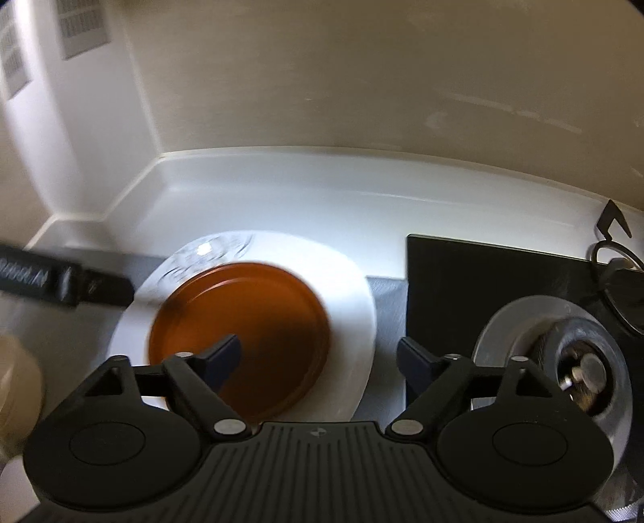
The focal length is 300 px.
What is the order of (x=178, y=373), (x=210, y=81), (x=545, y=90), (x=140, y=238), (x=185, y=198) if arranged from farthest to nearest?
1. (x=185, y=198)
2. (x=140, y=238)
3. (x=210, y=81)
4. (x=545, y=90)
5. (x=178, y=373)

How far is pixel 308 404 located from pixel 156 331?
0.141 m

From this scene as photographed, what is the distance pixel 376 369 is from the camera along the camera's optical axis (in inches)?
8.22

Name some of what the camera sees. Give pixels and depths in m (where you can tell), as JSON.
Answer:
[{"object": "white counter", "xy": [302, 209], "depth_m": 0.355}, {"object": "orange-brown plate", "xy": [242, 338]}, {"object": "black gas hob", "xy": [463, 290], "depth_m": 0.256}, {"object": "pale container", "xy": [16, 386]}, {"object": "metal burner", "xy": [564, 362], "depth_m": 0.160}]

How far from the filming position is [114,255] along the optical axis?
1.033 feet

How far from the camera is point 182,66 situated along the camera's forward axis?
28.9 cm

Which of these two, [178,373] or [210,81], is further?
[210,81]

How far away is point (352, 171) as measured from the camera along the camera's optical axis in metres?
0.353

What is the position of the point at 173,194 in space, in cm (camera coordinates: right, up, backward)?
(-21.9, 11.5, -41.4)

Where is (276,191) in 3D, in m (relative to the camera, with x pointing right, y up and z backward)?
(-0.054, 0.103, -0.387)

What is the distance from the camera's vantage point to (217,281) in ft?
0.846

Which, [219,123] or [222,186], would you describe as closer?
[219,123]

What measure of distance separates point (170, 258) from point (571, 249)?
46.1 centimetres

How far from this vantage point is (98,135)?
276 millimetres

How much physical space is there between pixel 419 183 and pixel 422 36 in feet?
0.585

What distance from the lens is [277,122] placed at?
33.9 centimetres

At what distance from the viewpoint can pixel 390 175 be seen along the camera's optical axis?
1.134 ft

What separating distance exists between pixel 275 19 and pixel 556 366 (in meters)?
0.408
